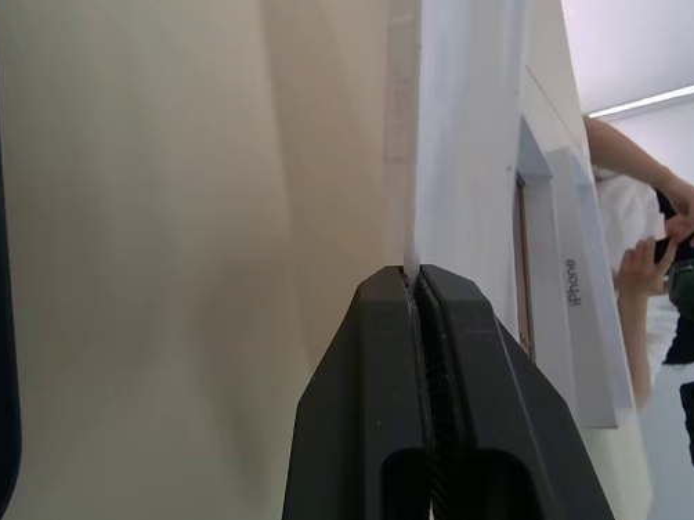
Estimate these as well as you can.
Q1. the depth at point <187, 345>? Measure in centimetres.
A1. 10.5 cm

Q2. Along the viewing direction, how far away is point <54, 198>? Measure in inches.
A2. 3.4 in

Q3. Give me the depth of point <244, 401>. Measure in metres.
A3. 0.114 m

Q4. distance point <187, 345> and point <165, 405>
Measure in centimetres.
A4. 1.2 cm

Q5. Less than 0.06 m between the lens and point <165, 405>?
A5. no

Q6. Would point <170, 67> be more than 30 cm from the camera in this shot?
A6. no

